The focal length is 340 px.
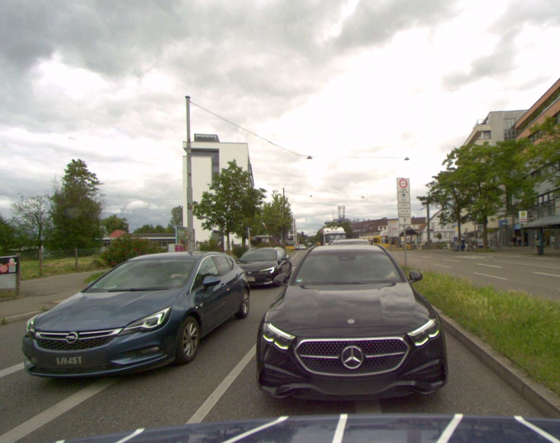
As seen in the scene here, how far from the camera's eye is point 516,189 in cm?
3271

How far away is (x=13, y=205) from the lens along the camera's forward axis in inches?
2020

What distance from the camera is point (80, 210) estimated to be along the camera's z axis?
2128 inches

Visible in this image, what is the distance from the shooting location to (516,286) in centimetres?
1085

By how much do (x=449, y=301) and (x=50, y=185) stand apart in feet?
193

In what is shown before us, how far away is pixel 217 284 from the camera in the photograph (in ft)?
20.5

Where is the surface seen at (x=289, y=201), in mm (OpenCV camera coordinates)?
(2235, -3119, 56595)

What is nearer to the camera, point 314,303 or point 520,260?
point 314,303

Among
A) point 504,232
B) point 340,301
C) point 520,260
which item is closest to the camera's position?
point 340,301

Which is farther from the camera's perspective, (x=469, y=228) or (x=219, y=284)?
(x=469, y=228)

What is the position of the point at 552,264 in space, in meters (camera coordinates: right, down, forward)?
(18.32, 2.81, 19.59)

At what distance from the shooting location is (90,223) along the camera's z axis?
53.5 meters

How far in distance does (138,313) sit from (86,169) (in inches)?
2512

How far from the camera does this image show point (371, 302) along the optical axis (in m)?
3.73

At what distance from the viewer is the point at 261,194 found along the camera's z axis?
30423 mm

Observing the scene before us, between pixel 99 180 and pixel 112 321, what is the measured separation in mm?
64678

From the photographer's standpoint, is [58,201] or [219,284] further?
[58,201]

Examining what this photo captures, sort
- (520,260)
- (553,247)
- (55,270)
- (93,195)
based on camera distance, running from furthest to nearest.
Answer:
(93,195)
(553,247)
(520,260)
(55,270)

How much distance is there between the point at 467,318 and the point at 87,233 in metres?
57.1

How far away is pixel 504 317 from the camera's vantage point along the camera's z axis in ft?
15.7

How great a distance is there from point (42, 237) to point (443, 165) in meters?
53.1

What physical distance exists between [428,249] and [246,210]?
101 feet

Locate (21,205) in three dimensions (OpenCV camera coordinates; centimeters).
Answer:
(-3314, -168, 5295)
